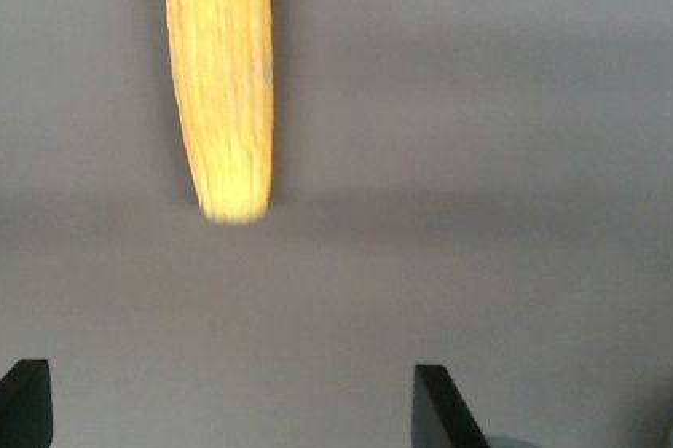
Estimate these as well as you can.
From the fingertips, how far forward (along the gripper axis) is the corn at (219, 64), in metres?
About 0.136 metres, forward only.
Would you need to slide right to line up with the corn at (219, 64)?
no
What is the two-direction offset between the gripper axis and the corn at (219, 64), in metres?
It's 0.016 metres to the left and 0.086 metres up.
